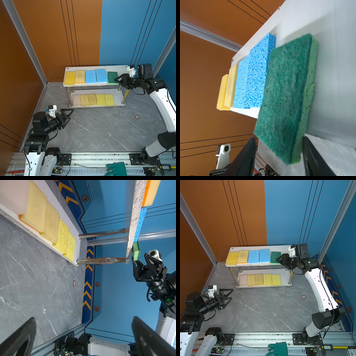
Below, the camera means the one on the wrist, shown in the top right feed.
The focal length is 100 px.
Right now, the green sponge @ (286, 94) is 4.4 cm from the gripper tips.
